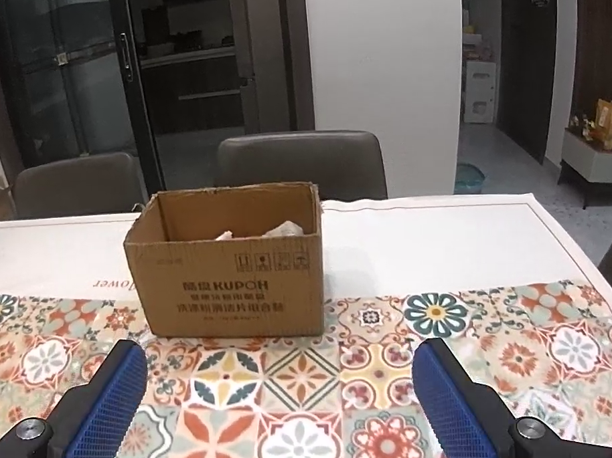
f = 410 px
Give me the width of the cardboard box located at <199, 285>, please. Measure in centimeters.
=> Roughly 22.8 centimeters.
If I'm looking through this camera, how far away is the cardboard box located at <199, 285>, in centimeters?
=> Roughly 48.2 centimeters.
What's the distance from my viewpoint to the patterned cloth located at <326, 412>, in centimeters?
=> Roughly 41.8 centimeters.
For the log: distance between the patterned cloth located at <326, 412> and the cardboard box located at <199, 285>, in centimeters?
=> Roughly 20.7 centimeters.
